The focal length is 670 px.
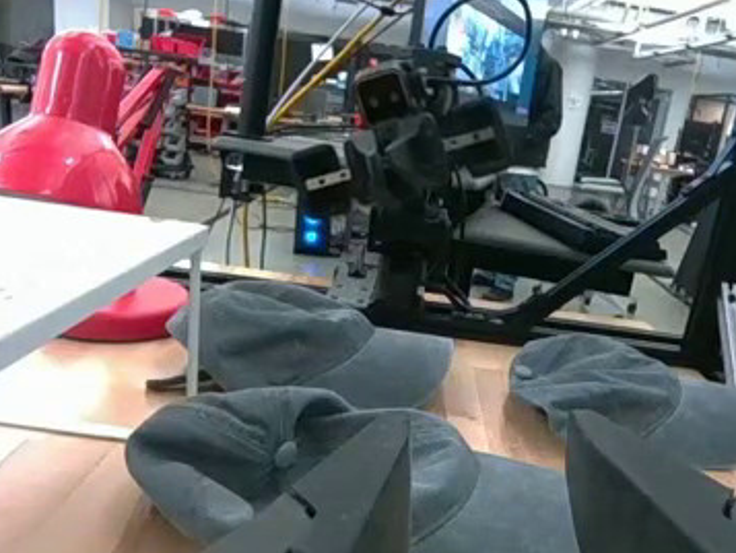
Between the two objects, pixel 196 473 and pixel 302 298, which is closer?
pixel 196 473

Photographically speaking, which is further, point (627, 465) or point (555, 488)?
point (555, 488)

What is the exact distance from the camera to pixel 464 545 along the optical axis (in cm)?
36.2

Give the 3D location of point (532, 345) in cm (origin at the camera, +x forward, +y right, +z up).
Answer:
(58.4, 14.8, -6.2)

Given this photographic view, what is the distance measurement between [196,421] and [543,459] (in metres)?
0.246

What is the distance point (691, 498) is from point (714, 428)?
487 mm

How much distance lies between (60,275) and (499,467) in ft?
0.955

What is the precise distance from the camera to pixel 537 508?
0.396 metres

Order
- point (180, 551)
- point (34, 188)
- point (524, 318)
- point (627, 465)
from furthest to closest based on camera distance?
point (524, 318), point (34, 188), point (180, 551), point (627, 465)

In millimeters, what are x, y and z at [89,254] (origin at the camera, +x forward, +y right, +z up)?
(346, -137, 10)

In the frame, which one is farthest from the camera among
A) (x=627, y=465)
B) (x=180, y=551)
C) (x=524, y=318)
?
(x=524, y=318)

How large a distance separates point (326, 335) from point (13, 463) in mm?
238

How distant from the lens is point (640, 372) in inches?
21.27

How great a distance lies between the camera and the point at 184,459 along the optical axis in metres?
0.378

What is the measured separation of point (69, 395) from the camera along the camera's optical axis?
1.633 feet

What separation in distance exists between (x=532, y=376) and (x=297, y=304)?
21.3 cm

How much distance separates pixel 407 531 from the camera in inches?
3.67

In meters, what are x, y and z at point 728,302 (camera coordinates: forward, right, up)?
(0.699, 0.397, -0.028)

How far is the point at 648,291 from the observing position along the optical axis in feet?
2.557

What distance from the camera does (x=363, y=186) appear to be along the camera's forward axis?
630 millimetres

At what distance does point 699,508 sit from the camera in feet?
0.217

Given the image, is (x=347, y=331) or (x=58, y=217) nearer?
(x=58, y=217)

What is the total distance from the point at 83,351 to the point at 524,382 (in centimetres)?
36.9
